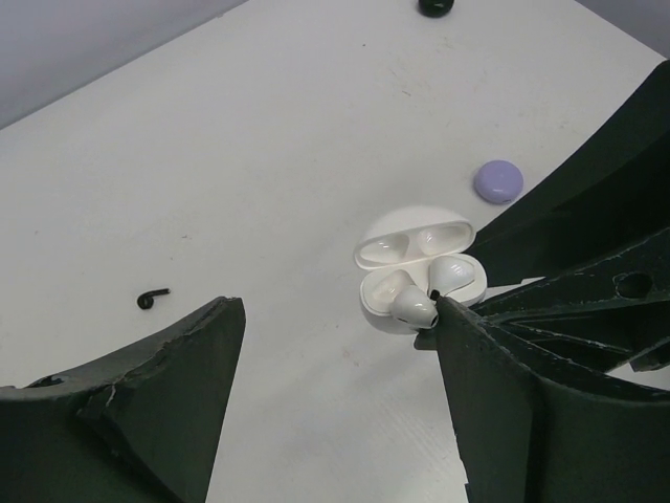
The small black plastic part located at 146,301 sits forty-two centimetres from the camera.
